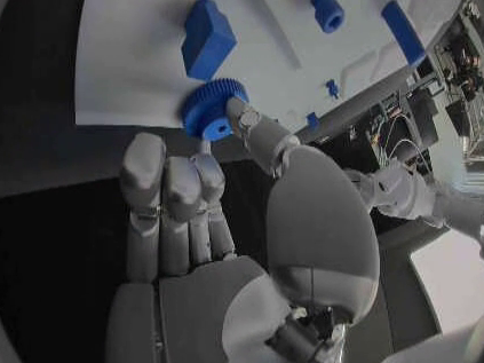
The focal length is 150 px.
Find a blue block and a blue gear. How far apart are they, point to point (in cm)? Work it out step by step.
Blue block: pixel (209, 38), depth ≈ 4.7 cm
Blue gear: pixel (204, 111), depth ≈ 11.5 cm
Offset across the image ≈ 1.6 cm
Depth offset = 11.5 − 4.7 = 6.8 cm
Total distance = √(offset across the image² + depth offset²) = √(1.6² + 6.8²) = 7.0 cm
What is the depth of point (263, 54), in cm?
10.0
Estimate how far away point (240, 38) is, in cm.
8.1
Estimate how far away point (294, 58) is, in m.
0.113
